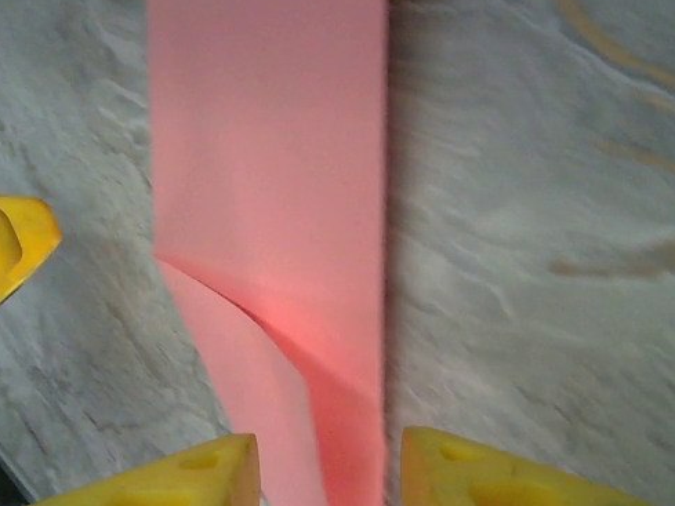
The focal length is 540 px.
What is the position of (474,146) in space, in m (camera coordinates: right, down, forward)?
(0.026, -0.020, 0.104)

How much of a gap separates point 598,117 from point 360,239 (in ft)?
0.177

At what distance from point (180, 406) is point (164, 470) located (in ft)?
0.375

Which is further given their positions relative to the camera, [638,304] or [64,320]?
[64,320]

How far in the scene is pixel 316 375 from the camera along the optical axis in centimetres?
13.8

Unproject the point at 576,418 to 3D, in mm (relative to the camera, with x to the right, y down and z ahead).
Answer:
(43, 30, 99)

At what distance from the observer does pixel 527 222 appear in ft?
0.326

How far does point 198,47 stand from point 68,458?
0.207 metres

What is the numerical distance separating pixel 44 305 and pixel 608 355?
0.240 m

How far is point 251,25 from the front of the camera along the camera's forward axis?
13.7 cm

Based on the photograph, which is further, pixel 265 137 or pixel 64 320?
pixel 64 320

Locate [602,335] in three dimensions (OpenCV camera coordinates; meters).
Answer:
(0.046, 0.014, 0.094)

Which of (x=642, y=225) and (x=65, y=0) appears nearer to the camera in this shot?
(x=642, y=225)

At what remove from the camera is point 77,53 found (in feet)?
0.646

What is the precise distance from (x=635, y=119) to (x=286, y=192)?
0.260ft

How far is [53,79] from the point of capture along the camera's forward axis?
213mm

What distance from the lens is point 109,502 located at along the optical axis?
68 mm

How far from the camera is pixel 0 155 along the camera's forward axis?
259 millimetres

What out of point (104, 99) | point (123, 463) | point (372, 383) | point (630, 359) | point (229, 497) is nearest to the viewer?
point (229, 497)

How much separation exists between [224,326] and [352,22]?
9.2cm

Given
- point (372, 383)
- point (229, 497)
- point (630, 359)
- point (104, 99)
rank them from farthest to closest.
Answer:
point (104, 99) > point (372, 383) > point (630, 359) > point (229, 497)

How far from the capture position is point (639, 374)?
91 mm

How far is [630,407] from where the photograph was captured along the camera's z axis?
3.64 inches
